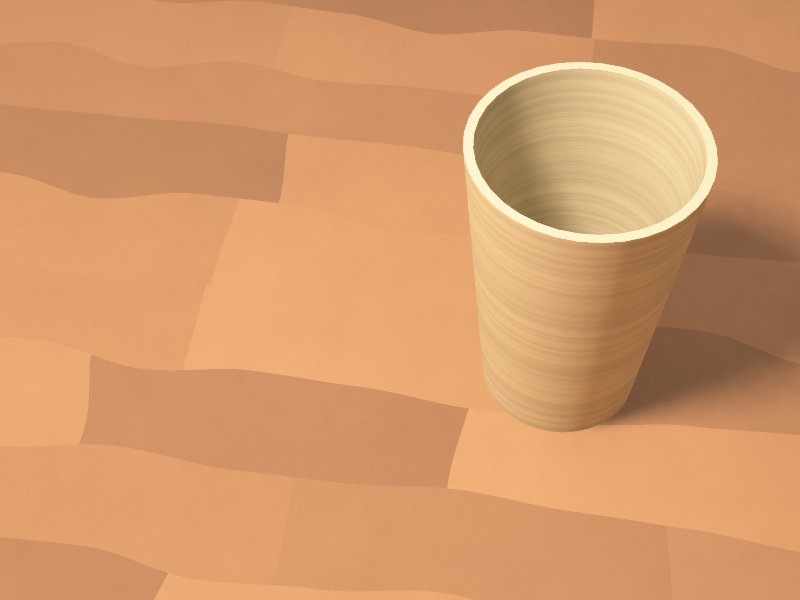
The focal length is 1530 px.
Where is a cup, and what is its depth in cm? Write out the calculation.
Location: (579, 179)
Edges: (468, 202), (672, 284)
Span in the image = sqrt((672 - 468)^2 + (284 - 202)^2) = 220 px
True span: about 6.7 cm
Distance = focal length * true span / span in the image = 1530 * 6.7 / 220 = 46.6 cm
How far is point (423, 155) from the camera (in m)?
0.594
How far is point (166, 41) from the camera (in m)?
0.635
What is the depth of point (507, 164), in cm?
48.2
